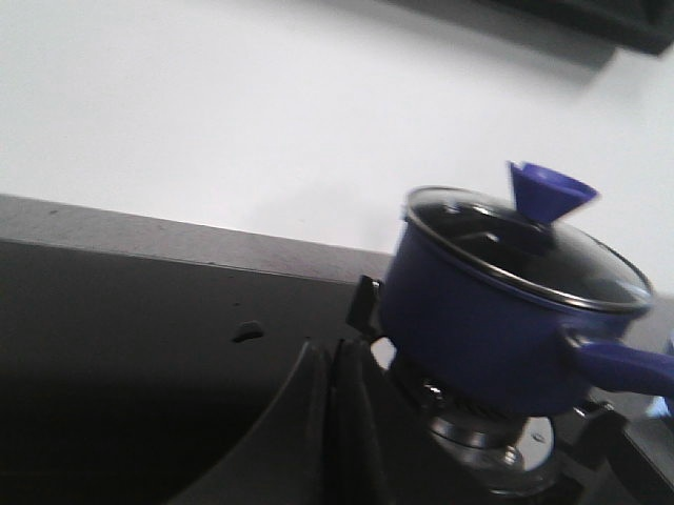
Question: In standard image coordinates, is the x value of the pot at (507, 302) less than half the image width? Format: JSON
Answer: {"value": "no"}

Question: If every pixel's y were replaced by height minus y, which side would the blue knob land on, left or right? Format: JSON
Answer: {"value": "right"}

